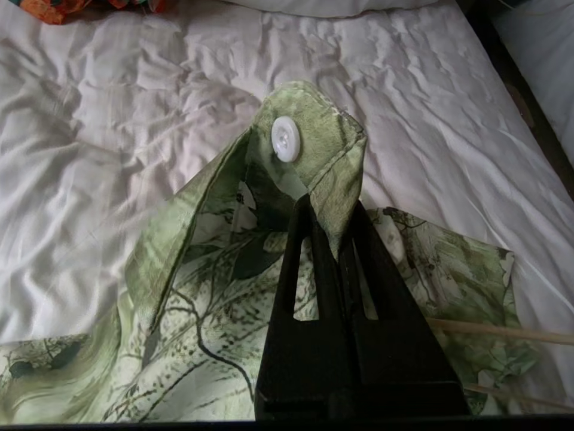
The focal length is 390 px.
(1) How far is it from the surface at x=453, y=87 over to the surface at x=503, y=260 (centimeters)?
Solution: 34
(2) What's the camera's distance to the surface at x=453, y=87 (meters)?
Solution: 0.65
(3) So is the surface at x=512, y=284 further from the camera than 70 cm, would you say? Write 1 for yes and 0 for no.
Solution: 0
